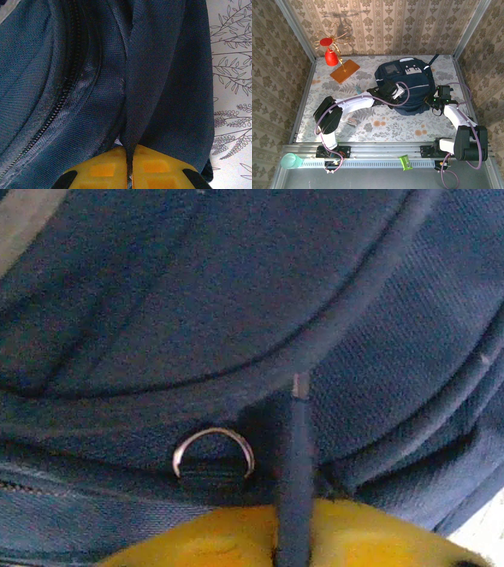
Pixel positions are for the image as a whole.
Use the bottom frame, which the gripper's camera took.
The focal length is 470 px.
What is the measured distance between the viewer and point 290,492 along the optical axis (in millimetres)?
74

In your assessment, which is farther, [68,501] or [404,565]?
[68,501]

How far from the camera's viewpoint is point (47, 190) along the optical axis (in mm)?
81

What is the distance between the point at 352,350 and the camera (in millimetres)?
88

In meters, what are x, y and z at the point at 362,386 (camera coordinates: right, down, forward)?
(0.021, 0.002, 0.089)

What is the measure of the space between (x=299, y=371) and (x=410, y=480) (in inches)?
1.50

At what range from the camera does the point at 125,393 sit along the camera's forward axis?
0.082m

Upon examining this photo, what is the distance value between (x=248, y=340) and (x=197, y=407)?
0.047 feet

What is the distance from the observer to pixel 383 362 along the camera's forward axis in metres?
0.090

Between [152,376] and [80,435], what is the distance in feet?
0.051

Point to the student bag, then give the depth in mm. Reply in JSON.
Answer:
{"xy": [257, 233], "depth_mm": 82}

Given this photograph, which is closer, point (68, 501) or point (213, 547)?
point (213, 547)

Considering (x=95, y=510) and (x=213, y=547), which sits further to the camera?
(x=95, y=510)

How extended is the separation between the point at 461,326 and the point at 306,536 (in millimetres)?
54

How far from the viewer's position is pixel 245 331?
3.23 inches

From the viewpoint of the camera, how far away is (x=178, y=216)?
0.083 meters

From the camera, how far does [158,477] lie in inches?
3.50

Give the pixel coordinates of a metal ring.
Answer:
(213,453)

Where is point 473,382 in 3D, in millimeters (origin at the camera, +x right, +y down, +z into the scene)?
(46, 1, 95)
